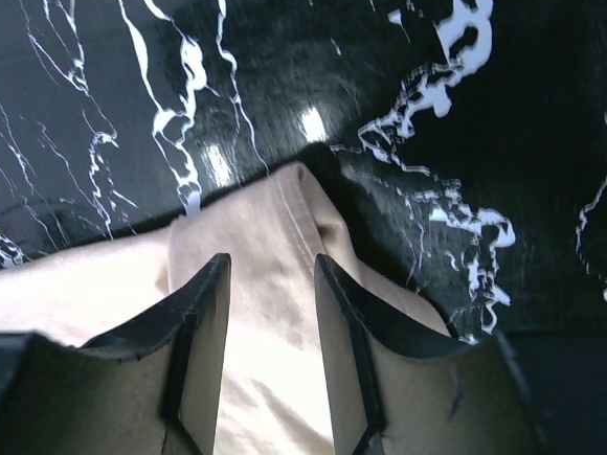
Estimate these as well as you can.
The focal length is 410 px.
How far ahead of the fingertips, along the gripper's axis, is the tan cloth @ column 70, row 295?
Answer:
57 mm.
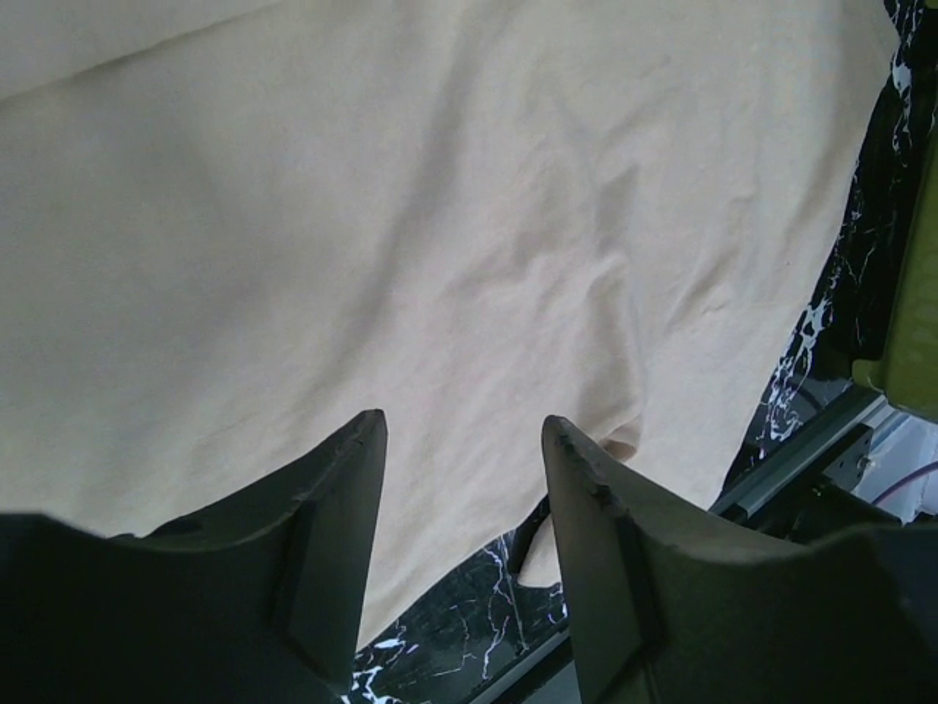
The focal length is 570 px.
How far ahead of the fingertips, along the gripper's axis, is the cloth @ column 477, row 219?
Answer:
92 mm.
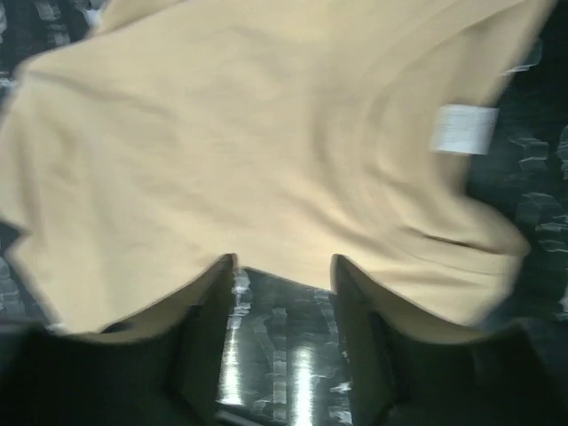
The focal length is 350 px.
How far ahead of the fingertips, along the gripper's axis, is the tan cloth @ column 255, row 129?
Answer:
169 mm.
